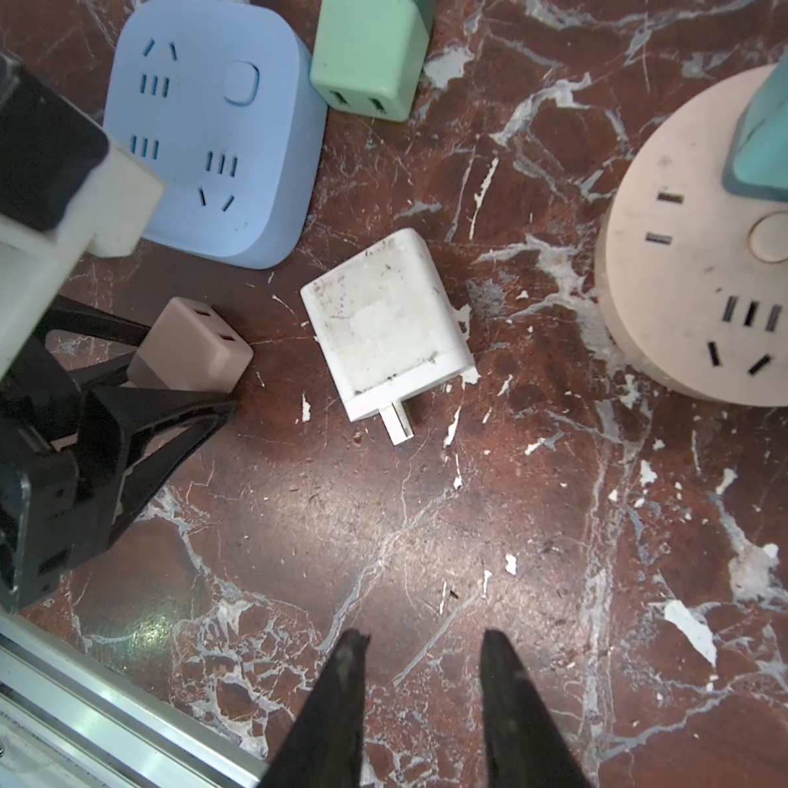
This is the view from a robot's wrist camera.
(1) Shift the hand to face the green adapter at (370,34): how much over and up or down (m)? A rough figure will do.
Solution: left by 0.02 m, up by 0.13 m
(2) Should the hand be moved left or right to match up with the white charger at (378,307)?
Solution: left
(3) Looking at the wrist camera feed, what's the up/down separation between the white charger at (378,307) and the gripper's pointing line (m)? A rough figure will do.
Solution: up by 0.04 m
